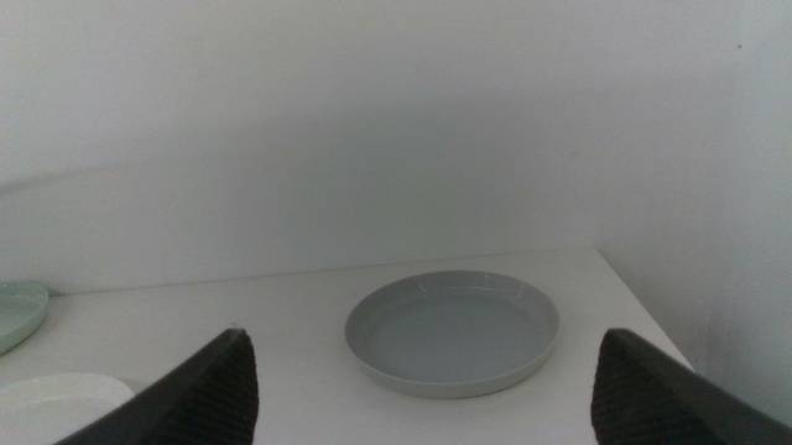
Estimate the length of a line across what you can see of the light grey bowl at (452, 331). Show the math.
Physical size ~ 18.2 cm
Edges: (345, 334), (556, 334)
Size in pixels = 556 - 345 = 211 px
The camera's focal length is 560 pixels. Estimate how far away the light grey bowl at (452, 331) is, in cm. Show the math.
Distance = focal length * physical size / size in pixels = 560 * 18.2 / 211 = 48.3 cm
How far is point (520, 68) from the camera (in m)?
0.578
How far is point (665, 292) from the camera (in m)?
0.670
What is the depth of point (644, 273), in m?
0.662
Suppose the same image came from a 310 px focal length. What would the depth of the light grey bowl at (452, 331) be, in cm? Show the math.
Distance = focal length * physical size / size in pixels = 310 * 18.2 / 211 = 26.7 cm
